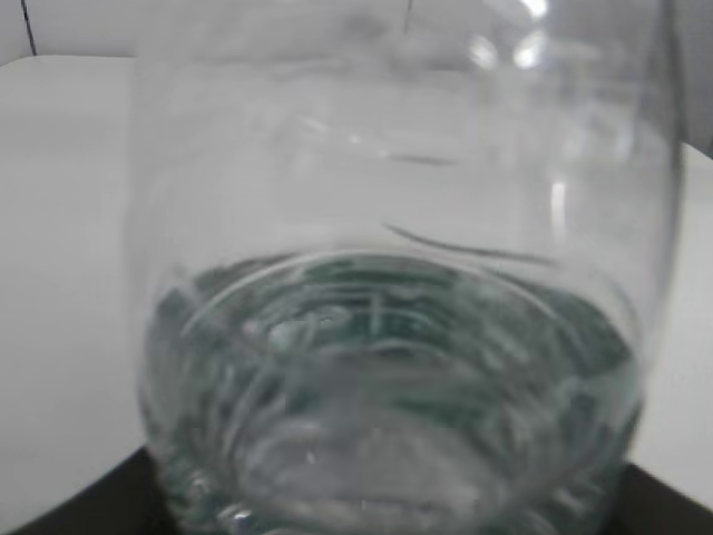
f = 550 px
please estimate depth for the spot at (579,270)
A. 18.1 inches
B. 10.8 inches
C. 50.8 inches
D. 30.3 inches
B
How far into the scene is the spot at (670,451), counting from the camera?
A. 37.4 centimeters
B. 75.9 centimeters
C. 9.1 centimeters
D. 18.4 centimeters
D
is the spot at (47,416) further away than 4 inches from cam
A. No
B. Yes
B
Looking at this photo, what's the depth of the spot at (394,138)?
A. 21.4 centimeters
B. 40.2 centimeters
B
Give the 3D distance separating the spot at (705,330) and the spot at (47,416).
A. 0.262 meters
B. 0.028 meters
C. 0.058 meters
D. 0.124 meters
A
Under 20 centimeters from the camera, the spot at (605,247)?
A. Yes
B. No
B
